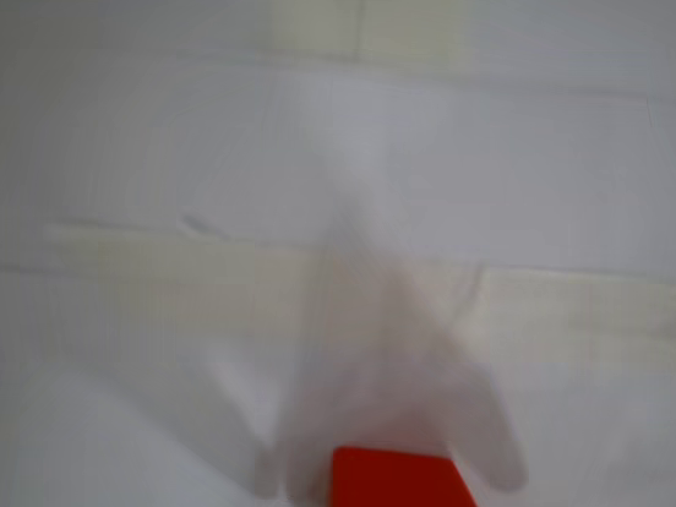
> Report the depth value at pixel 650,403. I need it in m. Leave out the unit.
0.142
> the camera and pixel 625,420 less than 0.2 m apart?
yep
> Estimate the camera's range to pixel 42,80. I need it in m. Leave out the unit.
0.157
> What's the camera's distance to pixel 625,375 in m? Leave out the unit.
0.144
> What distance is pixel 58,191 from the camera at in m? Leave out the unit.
0.155
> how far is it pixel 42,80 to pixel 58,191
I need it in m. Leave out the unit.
0.042
